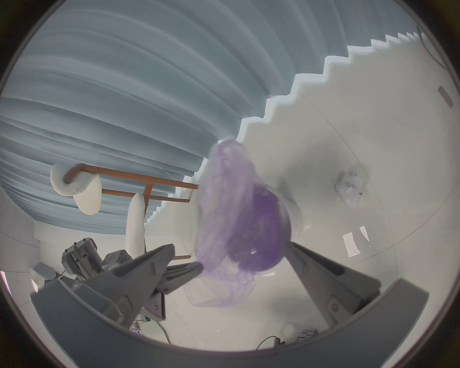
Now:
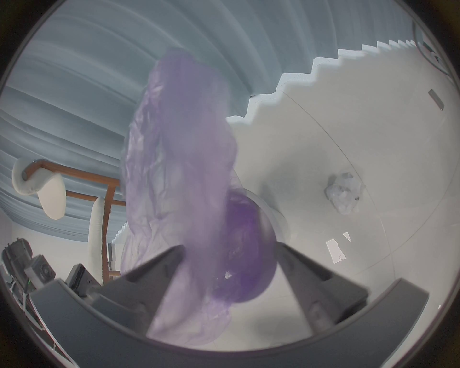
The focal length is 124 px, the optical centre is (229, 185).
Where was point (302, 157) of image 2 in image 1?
[315, 155]
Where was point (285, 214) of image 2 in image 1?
[300, 206]
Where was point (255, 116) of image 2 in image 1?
[273, 116]
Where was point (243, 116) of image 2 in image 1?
[261, 116]
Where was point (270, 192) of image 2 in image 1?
[287, 186]
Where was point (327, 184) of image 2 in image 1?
[337, 180]
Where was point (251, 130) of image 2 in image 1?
[269, 130]
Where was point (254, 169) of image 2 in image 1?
[273, 166]
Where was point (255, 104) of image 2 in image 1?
[272, 105]
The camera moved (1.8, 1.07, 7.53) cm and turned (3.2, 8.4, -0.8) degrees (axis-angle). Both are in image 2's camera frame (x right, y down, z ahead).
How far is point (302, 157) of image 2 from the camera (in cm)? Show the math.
In image 1: (315, 155)
Lens distortion: too large to triangulate
Depth by eye ≈ 38.0 cm
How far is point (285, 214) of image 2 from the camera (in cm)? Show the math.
In image 1: (300, 206)
Lens distortion: too large to triangulate
Depth by eye ≈ 37.5 cm
